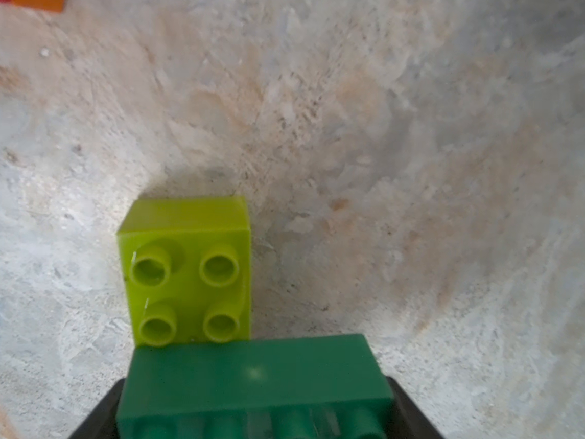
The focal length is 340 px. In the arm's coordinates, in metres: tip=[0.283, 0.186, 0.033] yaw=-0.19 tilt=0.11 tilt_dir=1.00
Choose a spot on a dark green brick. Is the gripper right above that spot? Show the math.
Dark green brick: pixel (254, 382)
Where the gripper would land: (247, 327)
Gap right in the picture ≈ 0.000 m
Gap up in the picture ≈ 0.015 m, after correcting for the viewing angle (in raw pixels, the point is below the landing spot)
Picture right, in the arm's axes = (cos(yaw), sin(yaw)) = (cos(-0.19), sin(-0.19)) = (0.982, -0.189)
Picture up, in the arm's axes = (-sin(yaw), cos(yaw)) = (0.189, 0.982)
Move = gap right × picture right + gap up × picture up = 0.000 × (0.982, -0.189) + 0.015 × (0.189, 0.982) = (0.003, 0.015) m
Goal = tip + move = (0.283, 0.186) + (0.003, 0.015) = (0.286, 0.201) m
Length of the move = √(0.003² + 0.015²) = 0.015 m
Lined up (within 0.02 m)? 0.015 < 0.02, so yes
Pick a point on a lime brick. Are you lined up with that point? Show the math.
Lime brick: pixel (187, 264)
Where the gripper would land: (247, 327)
Gap right in the picture ≈ -0.016 m
Gap up in the picture ≈ 0.037 m
Picture right, in the arm's axes = (cos(yaw), sin(yaw)) = (cos(-0.19), sin(-0.19)) = (0.982, -0.189)
Picture up, in the arm's axes = (-sin(yaw), cos(yaw)) = (0.189, 0.982)
Move = gap right × picture right + gap up × picture up = -0.016 × (0.982, -0.189) + 0.037 × (0.189, 0.982) = (-0.009, 0.039) m
Goal = tip + move = (0.283, 0.186) + (-0.009, 0.039) = (0.274, 0.225) m
Length of the move = √((-0.009)² + 0.039²) = 0.040 m
Lined up (within 0.02 m)? 0.040 ≥ 0.02, so no
